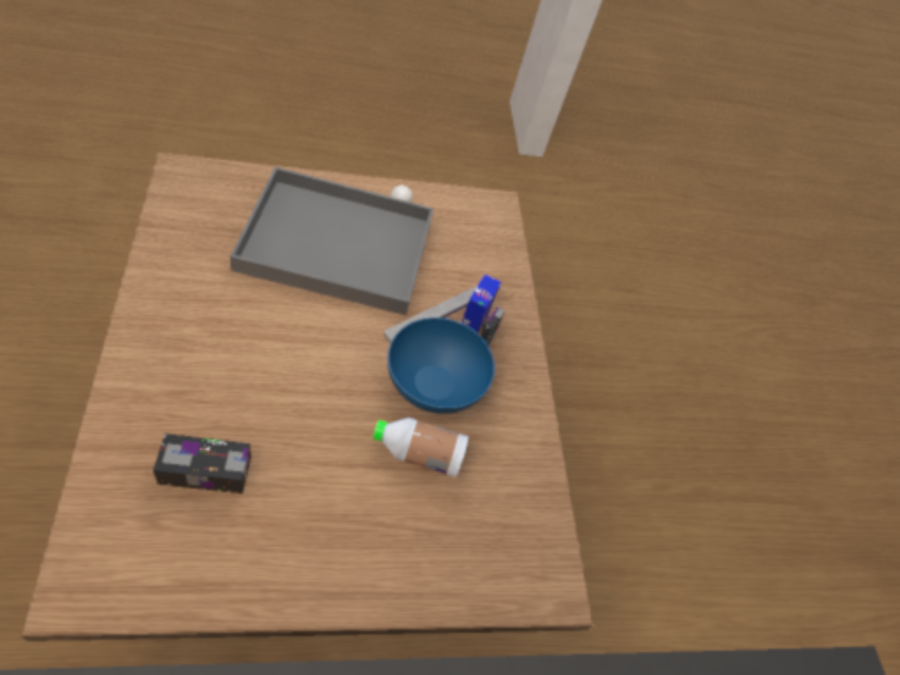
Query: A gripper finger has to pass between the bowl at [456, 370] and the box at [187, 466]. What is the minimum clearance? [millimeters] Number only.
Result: 228
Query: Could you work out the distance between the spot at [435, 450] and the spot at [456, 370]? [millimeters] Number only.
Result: 191
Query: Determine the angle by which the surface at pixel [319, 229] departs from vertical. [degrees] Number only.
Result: 90
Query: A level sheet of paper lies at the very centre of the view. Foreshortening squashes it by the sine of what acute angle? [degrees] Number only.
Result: 52
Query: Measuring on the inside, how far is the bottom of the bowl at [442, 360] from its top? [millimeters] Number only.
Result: 64
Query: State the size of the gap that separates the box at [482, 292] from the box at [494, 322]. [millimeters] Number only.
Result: 13
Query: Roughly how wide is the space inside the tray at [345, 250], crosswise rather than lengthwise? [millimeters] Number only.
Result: 231
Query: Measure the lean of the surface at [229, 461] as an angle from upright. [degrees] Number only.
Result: 90
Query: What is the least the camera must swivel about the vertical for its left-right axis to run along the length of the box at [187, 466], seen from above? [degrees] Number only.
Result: 2
